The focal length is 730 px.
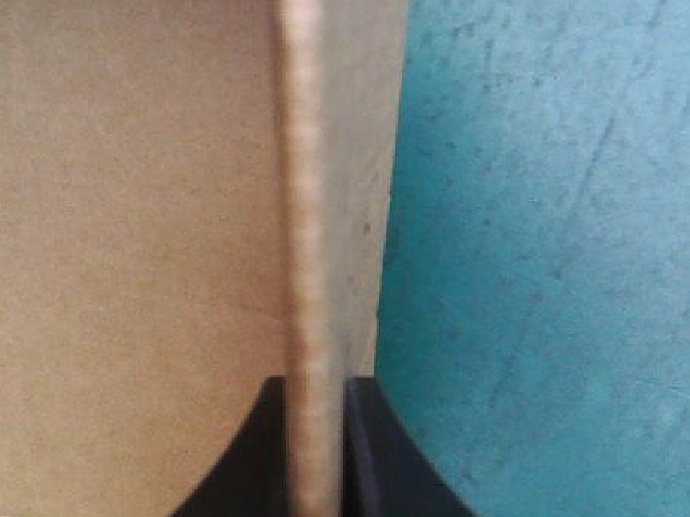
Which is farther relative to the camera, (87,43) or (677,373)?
(677,373)

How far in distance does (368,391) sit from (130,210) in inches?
3.55

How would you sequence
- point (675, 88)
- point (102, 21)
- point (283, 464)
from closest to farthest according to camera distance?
point (283, 464)
point (102, 21)
point (675, 88)

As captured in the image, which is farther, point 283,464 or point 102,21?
point 102,21

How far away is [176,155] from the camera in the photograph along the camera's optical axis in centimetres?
17.1

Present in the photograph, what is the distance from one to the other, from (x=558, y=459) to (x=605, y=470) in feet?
0.05

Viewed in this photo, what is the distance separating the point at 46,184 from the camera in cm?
17.8

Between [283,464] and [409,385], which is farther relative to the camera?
[409,385]

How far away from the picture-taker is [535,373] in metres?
0.23

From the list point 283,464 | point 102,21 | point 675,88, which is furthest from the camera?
point 675,88

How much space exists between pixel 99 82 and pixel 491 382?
144mm

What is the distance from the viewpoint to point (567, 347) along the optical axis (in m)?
0.23

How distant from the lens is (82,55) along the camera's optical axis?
6.55 inches

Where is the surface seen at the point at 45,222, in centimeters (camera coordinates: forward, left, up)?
(18.1, 7.5, 0.9)

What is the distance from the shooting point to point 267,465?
90mm

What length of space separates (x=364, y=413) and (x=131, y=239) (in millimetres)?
97

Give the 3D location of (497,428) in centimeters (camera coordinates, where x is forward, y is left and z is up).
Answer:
(23.5, -4.7, -5.3)

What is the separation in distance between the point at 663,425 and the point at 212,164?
0.16 meters

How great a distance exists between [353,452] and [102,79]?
114mm

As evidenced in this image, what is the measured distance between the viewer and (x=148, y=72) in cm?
16.5

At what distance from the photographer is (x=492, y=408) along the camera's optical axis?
0.766ft

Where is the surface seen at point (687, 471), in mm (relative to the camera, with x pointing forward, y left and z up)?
(229, -102, -64)

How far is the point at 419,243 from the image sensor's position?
22.9 centimetres
